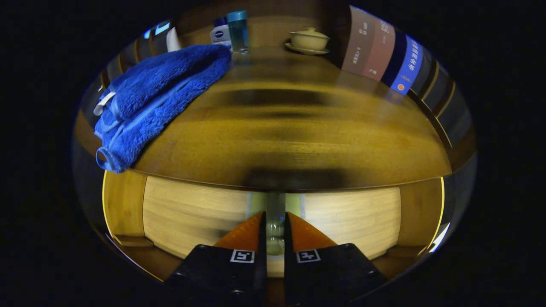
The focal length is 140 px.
(1) How far do you reckon pixel (169, 92) is from pixel (390, 143)? Report lengths in mm.
Solution: 197
(2) Looking at this photo, what's the depth of pixel (193, 123)? Report lengths in mm.
Solution: 94
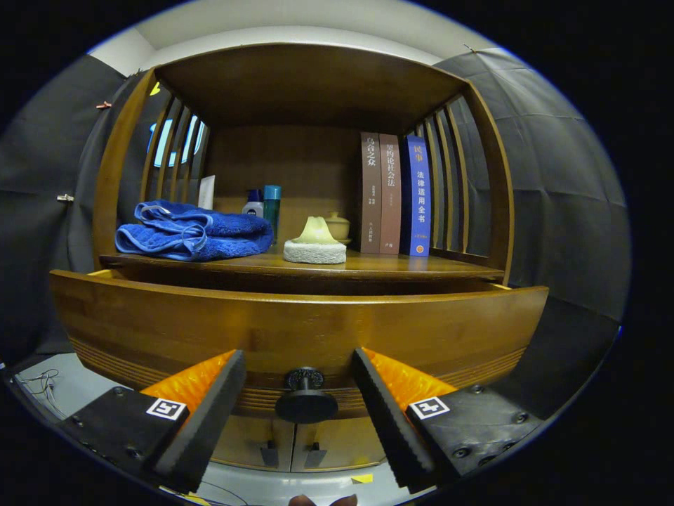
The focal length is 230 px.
(3) How far do you reckon pixel (115, 236) is from the blue towel located at (194, 230)? Report lengths in mm.
Solution: 131
(4) Looking at this photo, what's the depth of pixel (442, 258)? Report lengths in mm.
Solution: 386
